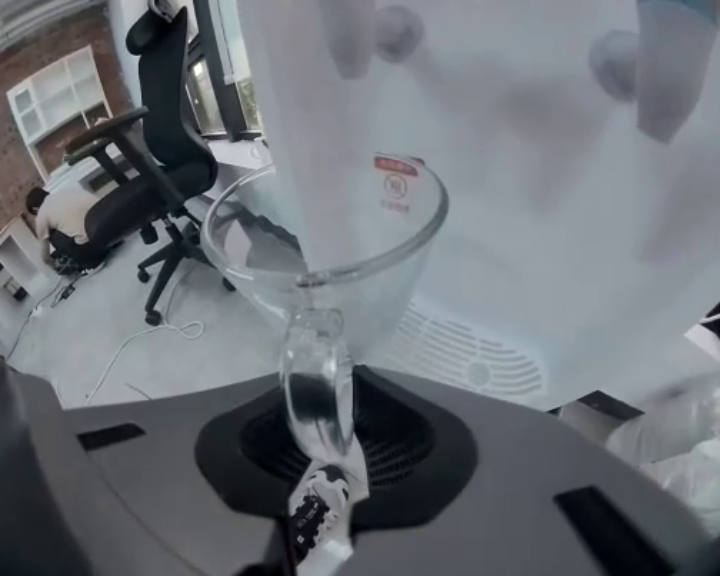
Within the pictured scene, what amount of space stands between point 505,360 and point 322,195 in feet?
0.687

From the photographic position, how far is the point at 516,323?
5.85 inches

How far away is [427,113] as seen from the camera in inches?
3.40

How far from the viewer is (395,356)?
19.8 centimetres

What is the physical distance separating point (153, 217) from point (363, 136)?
31.26 inches

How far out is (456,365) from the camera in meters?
0.182

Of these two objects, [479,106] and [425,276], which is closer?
[479,106]

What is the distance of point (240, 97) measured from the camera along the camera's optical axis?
2.920 feet

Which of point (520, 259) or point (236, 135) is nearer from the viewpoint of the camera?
point (520, 259)

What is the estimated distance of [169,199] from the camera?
19.45 inches

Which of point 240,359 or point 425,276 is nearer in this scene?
point 425,276

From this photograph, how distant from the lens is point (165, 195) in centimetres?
47.8

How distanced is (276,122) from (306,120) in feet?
0.081

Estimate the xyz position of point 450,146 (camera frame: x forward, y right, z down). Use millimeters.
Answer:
(94, 49, -72)

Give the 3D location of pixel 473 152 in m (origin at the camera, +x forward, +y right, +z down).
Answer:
(0.089, 0.059, -0.067)

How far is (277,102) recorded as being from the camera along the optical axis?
0.330ft

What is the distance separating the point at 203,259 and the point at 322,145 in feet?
3.090

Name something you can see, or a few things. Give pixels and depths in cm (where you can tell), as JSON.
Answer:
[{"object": "slotted drip tray", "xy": [470, 348], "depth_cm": 18.4}, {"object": "clear glass cup", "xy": [329, 246]}]
